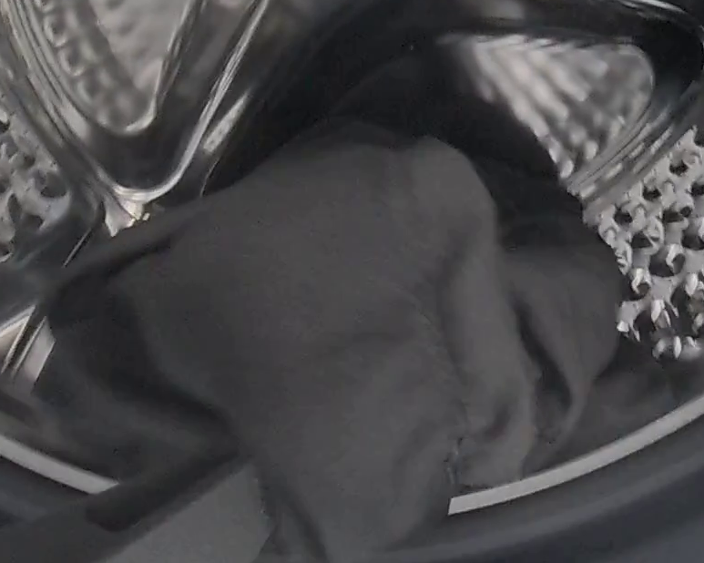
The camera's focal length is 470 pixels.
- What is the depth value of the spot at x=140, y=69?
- 27.6 centimeters.
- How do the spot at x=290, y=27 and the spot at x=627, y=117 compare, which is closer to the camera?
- The spot at x=290, y=27.
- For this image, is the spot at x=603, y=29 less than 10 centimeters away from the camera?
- No.
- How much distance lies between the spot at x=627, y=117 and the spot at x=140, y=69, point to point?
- 32.4 centimeters.
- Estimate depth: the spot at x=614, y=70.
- 25.3 centimeters.
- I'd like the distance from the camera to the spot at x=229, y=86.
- 26.1 centimeters.
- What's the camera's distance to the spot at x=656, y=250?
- 26.0 centimeters.
